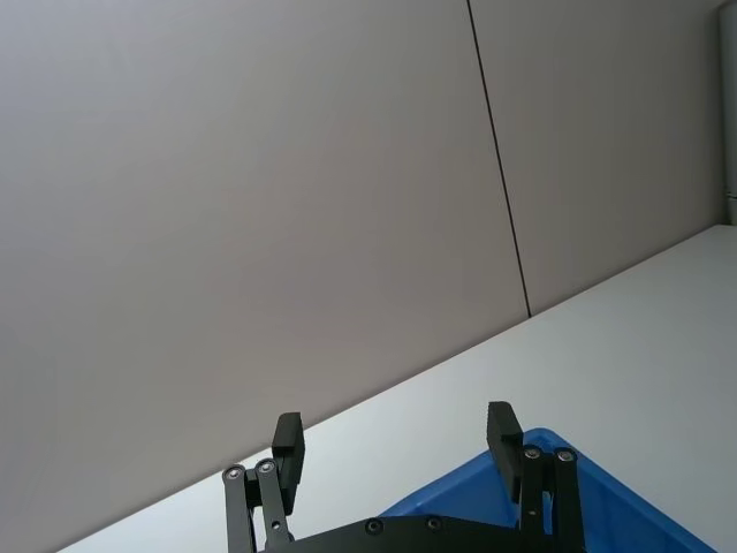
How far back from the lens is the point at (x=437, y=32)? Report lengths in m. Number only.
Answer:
0.544
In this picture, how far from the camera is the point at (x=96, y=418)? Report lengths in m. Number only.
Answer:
0.473
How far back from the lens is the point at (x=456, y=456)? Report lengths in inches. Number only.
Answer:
18.6
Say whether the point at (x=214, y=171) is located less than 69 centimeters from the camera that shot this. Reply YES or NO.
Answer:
YES
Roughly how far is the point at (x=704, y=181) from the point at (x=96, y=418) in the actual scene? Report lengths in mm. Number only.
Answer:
945
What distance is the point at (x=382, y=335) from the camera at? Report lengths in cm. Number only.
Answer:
59.3
